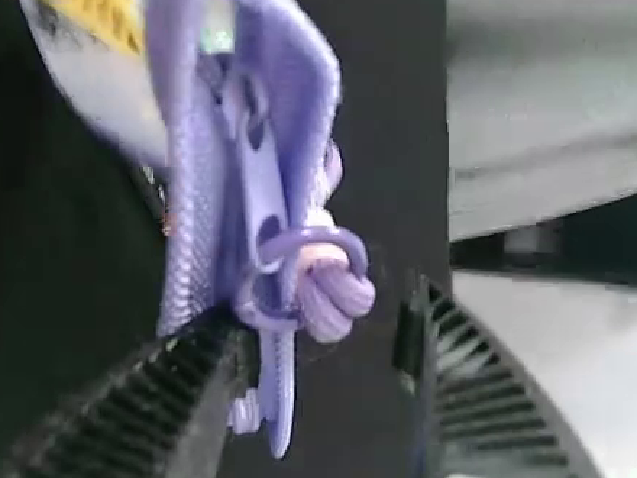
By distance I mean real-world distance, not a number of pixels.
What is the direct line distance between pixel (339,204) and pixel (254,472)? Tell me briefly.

I get 17.7 cm.

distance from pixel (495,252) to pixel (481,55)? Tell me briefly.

It's about 123.9 cm.

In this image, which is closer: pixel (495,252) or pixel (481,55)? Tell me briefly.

Pixel (481,55) is closer.

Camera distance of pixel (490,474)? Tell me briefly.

About 9.6 cm.

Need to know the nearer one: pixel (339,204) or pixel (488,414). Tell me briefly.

It's pixel (488,414).

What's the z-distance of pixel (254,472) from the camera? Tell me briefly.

About 38.6 cm.

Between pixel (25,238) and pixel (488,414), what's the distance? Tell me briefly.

approx 23.0 cm

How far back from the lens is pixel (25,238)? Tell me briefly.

Depth: 27.8 cm.

